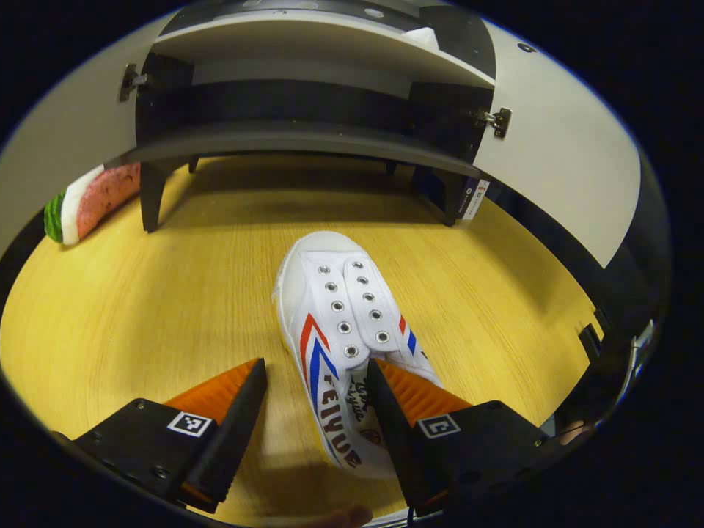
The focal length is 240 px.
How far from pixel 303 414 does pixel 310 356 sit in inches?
2.17

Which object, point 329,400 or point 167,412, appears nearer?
point 167,412

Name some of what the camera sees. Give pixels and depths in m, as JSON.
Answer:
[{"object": "wooden floor", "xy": [158, 293], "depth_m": 0.156}, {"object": "shoe cabinet", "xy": [304, 95], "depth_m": 0.339}]

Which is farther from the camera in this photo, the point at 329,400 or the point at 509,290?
the point at 509,290

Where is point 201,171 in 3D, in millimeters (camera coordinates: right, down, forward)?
(-292, -216, 362)

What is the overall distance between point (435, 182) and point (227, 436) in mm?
492

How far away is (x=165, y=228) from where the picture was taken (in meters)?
0.22

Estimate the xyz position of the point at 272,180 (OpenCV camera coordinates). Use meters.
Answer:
(-0.135, -0.169, 0.369)

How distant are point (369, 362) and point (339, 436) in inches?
2.14

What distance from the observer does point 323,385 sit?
0.11 metres

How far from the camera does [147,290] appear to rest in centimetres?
15.3

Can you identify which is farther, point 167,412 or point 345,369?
point 345,369

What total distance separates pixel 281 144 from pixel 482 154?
0.931 ft

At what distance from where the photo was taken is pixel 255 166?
1.344 feet

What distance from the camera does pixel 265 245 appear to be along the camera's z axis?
0.24m

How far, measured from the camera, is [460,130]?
307 mm

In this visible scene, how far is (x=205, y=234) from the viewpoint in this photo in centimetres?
23.0

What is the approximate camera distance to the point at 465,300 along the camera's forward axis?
0.806ft
